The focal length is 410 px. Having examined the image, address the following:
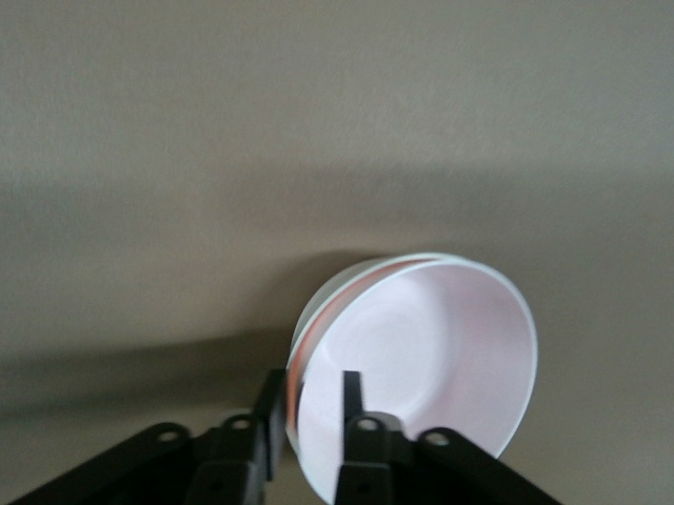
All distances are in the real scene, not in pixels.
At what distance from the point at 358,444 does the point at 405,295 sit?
3.83 inches

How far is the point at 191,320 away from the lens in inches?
7.54

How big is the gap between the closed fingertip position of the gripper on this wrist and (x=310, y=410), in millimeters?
26

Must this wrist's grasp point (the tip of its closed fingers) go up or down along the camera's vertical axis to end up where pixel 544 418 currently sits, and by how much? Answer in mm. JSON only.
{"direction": "down", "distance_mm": 43}

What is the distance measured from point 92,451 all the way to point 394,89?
0.223m

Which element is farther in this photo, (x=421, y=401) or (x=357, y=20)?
(x=421, y=401)

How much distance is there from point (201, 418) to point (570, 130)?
248mm

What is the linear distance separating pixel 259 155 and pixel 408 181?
0.074 m

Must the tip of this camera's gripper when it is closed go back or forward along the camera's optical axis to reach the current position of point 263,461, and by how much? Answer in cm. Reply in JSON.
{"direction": "back", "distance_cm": 3.9}

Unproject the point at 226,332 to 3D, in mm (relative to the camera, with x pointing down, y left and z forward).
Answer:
(37, 55, 197)

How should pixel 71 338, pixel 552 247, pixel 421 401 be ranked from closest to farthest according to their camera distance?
pixel 71 338 < pixel 421 401 < pixel 552 247

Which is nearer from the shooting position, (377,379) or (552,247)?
(377,379)

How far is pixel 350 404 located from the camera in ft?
0.447

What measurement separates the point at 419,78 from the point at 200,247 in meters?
0.131

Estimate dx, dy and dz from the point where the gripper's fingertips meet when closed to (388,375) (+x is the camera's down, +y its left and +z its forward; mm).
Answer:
(-2, -35, 43)

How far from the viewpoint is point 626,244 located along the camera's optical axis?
0.826 ft

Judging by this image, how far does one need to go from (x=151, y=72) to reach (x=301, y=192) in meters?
0.079

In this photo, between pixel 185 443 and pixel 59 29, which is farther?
pixel 59 29

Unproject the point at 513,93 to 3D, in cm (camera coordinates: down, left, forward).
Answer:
(-8.5, -9.0, 21.1)

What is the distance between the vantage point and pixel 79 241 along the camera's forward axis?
0.566 ft

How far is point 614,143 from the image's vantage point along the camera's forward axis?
23.3 cm

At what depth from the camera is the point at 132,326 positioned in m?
0.186

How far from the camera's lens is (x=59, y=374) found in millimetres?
181

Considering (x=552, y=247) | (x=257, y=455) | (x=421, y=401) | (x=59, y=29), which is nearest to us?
(x=257, y=455)

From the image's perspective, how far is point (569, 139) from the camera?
22.4 centimetres

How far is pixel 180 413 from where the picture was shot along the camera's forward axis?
0.652 feet

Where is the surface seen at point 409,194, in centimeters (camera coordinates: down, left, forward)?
(-3.2, -3.5, 20.7)
